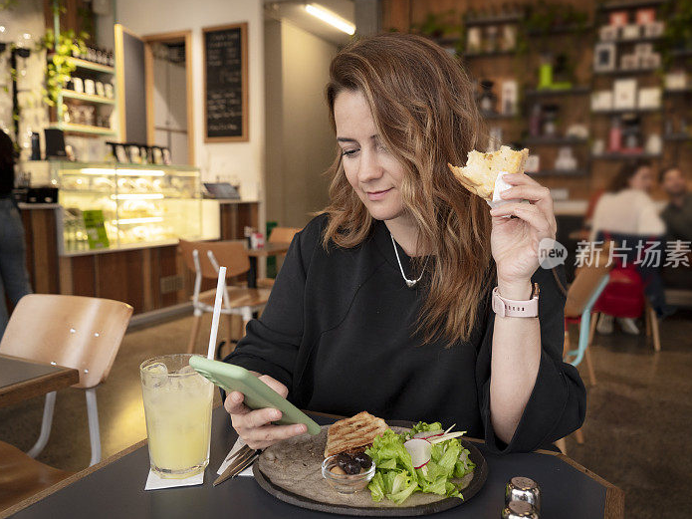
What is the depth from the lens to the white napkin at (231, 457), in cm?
77.8
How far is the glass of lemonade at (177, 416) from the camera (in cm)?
76.9
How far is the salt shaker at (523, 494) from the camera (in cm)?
59.3
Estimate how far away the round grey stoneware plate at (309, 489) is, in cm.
68.8
